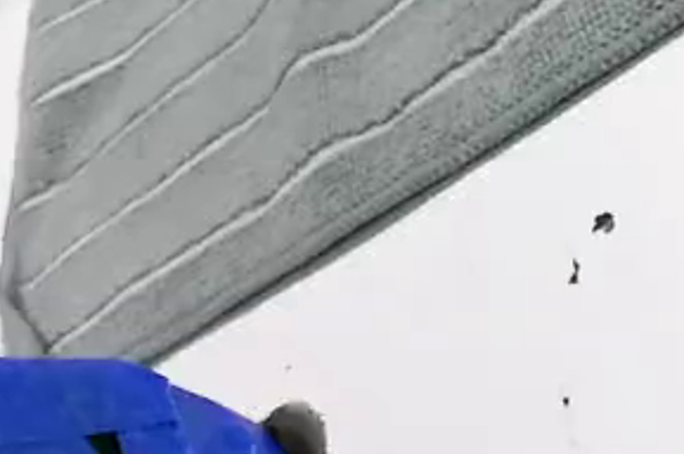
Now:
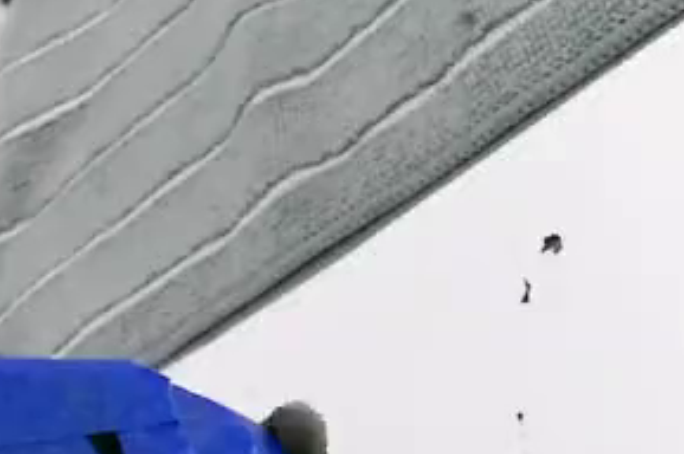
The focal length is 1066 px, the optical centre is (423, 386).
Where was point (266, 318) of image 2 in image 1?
[304, 290]
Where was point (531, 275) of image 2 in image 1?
[580, 255]
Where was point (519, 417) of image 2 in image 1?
[565, 402]
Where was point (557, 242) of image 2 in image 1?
[609, 221]
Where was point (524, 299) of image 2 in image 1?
[571, 279]
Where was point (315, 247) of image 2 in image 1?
[357, 218]
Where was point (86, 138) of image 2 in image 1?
[123, 100]
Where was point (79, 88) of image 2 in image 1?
[116, 49]
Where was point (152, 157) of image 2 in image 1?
[190, 121]
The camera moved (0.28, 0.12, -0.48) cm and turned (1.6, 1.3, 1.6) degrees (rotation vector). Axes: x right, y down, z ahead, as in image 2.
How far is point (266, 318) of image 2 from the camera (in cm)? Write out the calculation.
In image 1: (304, 290)
Lens distortion: small
Corrected for the turn = (304, 290) rotated by (-1.6, -1.3, -1.6) degrees = (277, 323)
Shift in x = 277 − 266 = 11 px
Pixels from centre = 277 − 423 = -146 px
Depth = (focal length × move right − pixels from centre × move ahead) / shift = (1066 × 0.28 − (-146) × (-0.48)) / 11 = (298.48 − 70.08) / 11 = 228.4 / 11 = 20.8 cm
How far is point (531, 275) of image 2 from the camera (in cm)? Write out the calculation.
In image 1: (580, 255)
Lens distortion: small
Corrected for the turn = (580, 255) rotated by (-1.6, -1.3, -1.6) degrees = (552, 282)
Shift in x = 552 − 531 = 21 px
Pixels from centre = 552 − 423 = 129 px
Depth = (focal length × move right − pixels from centre × move ahead) / shift = (1066 × 0.28 − 129 × (-0.48)) / 21 = (298.48 − (-61.92)) / 21 = 360.4 / 21 = 17.2 cm
